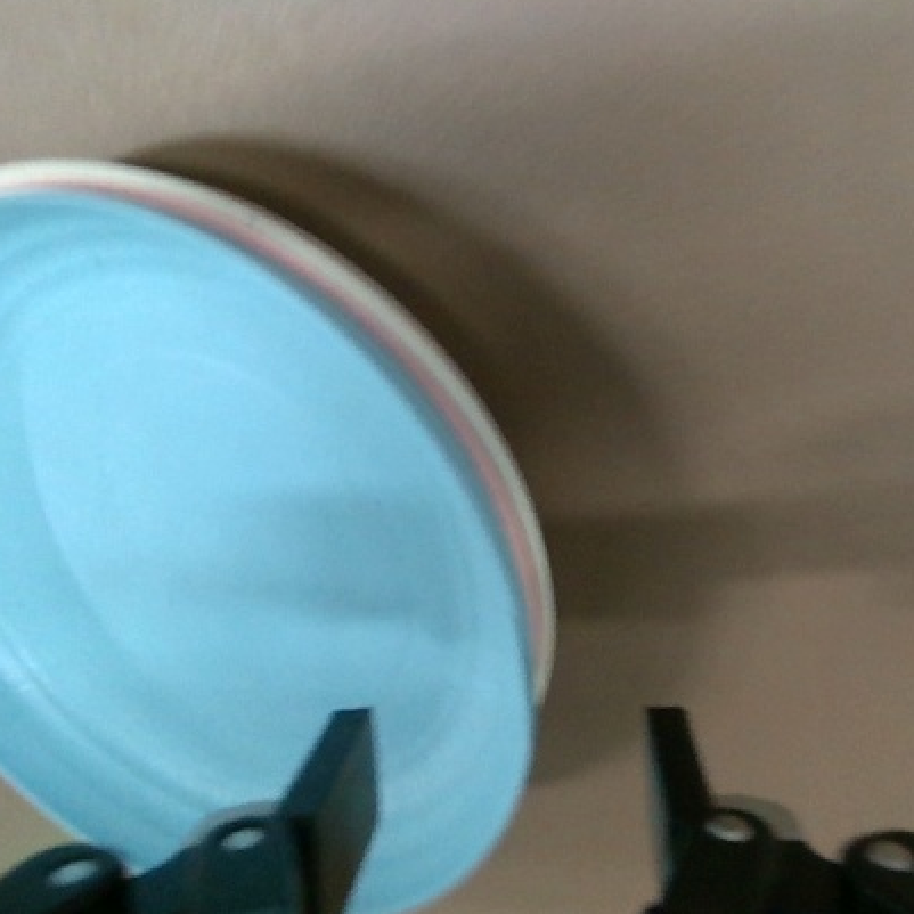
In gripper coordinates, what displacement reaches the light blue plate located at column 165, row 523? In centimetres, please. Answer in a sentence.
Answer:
Move 8.9 centimeters to the left, 2.9 centimeters up and 5.9 centimeters forward.
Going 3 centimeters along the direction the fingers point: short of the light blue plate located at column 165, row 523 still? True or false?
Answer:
True.
